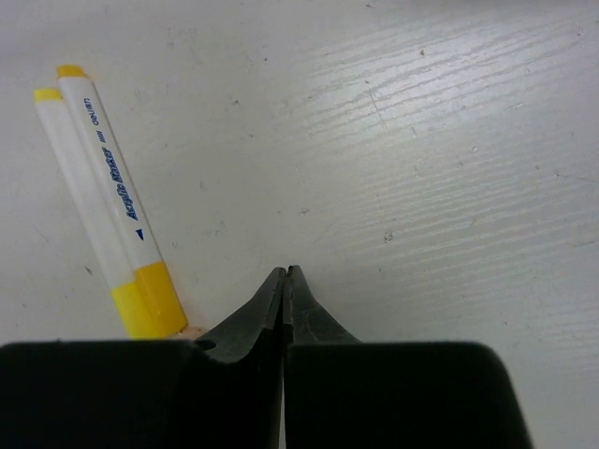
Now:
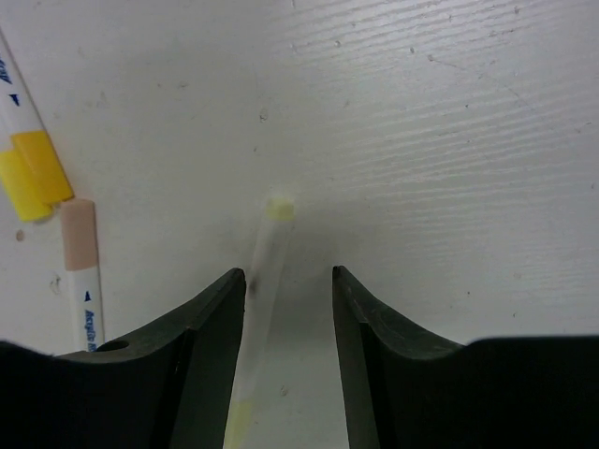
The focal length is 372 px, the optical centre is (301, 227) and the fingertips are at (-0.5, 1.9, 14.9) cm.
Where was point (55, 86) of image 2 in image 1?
[177, 218]
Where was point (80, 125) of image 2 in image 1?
[199, 254]
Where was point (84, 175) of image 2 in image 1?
[198, 303]
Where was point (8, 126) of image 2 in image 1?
[133, 262]
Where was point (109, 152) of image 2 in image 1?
[227, 279]
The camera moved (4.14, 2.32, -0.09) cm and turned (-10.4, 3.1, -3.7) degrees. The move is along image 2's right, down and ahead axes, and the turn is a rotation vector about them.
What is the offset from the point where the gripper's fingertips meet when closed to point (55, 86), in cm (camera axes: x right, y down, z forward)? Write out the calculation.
In image 1: (177, 218)
Lens distortion: small
Without the rotation = (177, 218) rotated by (10.4, -3.1, 3.7) degrees = (154, 139)
Disparity in x = 154 − 55 = 99 px
Pixels from centre = 154 − 301 = -147 px
Depth = (focal length × move right − pixels from centre × move ahead) / disparity = (372 × 4.14 − (-147) × (-0.09)) / 99 = (1540.08 − 13.23) / 99 = 1526.85 / 99 = 15.4 cm
Right of the camera ≈ -10.3 cm
Down from the camera ≈ -6.0 cm
From the fingertips = (right, down, depth) − fingertips = (-10.3, -6.0, 15.4) − (-0.5, 1.9, 14.9) = (-9.8, -7.9, 0.5) cm
Between the fingers? no
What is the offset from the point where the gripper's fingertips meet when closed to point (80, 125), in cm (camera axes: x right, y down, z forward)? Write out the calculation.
In image 1: (199, 254)
Lens distortion: small
Without the rotation = (199, 254) rotated by (10.4, -3.1, 3.7) degrees = (177, 179)
Disparity in x = 177 − 80 = 97 px
Pixels from centre = 177 − 301 = -124 px
Depth = (focal length × move right − pixels from centre × move ahead) / disparity = (372 × 4.14 − (-124) × (-0.09)) / 97 = (1540.08 − 11.16) / 97 = 1528.92 / 97 = 15.8 cm
Right of the camera = (x − centre x) × depth / focal length = (80 − 301) × 15.8 / 372 = -9.4 cm
Down from the camera = (y − centre y) × depth / focal length = (125 − 227) × 15.8 / 372 = -4.3 cm
From the fingertips = (right, down, depth) − fingertips = (-9.4, -4.3, 15.8) − (-0.5, 1.9, 14.9) = (-8.9, -6.2, 0.9) cm
Between the fingers? no
